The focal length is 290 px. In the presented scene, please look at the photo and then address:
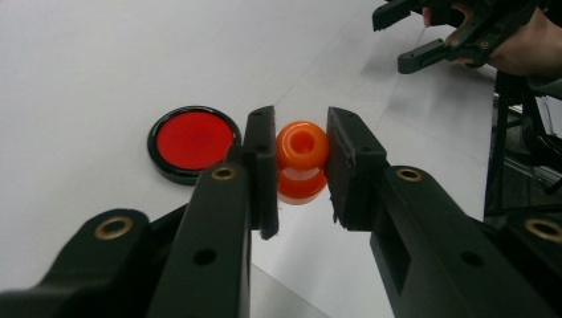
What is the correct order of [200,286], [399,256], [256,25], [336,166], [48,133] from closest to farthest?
[200,286]
[399,256]
[336,166]
[48,133]
[256,25]

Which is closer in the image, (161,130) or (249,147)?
(249,147)

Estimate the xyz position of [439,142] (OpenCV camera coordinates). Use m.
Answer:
(0.153, -0.016, 0.278)

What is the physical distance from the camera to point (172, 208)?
19.5 cm

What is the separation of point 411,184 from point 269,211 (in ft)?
0.132

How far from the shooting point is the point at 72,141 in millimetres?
212

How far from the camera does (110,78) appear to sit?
254mm

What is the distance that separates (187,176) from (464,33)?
0.264 m

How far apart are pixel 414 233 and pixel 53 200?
0.706 ft

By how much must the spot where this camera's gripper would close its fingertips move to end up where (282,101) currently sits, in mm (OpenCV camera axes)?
(-3, -50, 166)

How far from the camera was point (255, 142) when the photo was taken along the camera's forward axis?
0.088 metres

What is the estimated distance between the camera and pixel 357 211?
89mm

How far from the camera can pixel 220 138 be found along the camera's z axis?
0.221 meters

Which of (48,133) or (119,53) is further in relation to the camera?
(119,53)

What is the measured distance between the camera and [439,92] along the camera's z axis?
327 millimetres

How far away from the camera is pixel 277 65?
303 mm

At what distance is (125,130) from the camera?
225 mm

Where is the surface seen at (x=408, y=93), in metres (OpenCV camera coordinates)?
(0.140, -0.072, 0.315)

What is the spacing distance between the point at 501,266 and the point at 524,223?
2.0 centimetres

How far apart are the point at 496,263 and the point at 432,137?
25.8 centimetres

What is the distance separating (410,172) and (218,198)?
5.2 cm

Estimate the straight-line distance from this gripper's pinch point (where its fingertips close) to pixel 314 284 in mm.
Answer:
114

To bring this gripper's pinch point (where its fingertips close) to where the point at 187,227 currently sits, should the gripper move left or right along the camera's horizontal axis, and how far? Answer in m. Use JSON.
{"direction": "left", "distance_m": 0.024}

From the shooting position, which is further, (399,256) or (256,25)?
(256,25)

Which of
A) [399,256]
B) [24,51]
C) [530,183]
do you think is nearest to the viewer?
[399,256]

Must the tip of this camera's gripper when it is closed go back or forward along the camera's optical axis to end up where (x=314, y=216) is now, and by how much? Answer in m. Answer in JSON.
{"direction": "forward", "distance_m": 0.102}

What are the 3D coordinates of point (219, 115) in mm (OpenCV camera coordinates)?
(-50, -35, 232)
